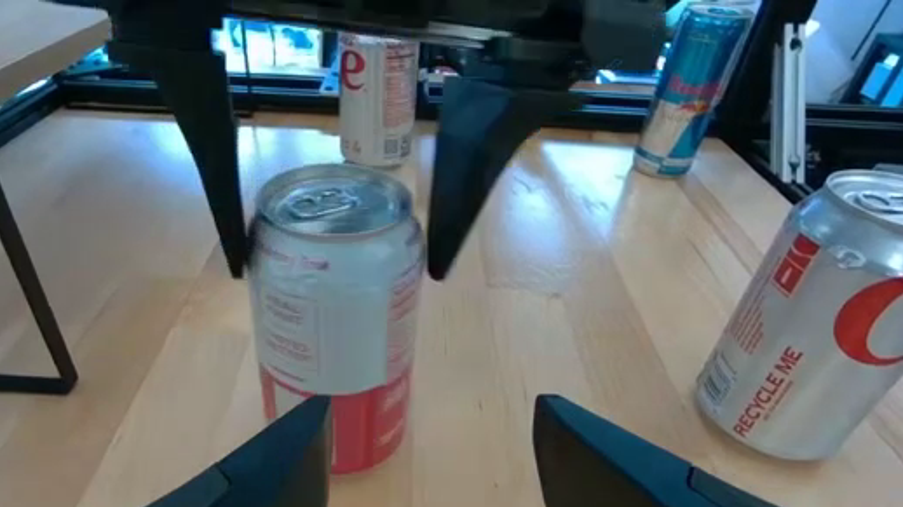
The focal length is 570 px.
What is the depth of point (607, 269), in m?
0.391
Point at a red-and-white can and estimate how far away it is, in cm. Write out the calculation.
Location: (379, 61)
Edges: (340, 98), (413, 103)
Size in pixels = sqrt((413 - 340)**2 + (103 - 98)**2) = 73 px
Real size ~ 6.1 cm
Distance = focal length * real size / size in pixels = 570 * 6.1 / 73 = 47.6 cm
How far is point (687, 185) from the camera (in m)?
0.502
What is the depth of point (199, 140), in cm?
16.0
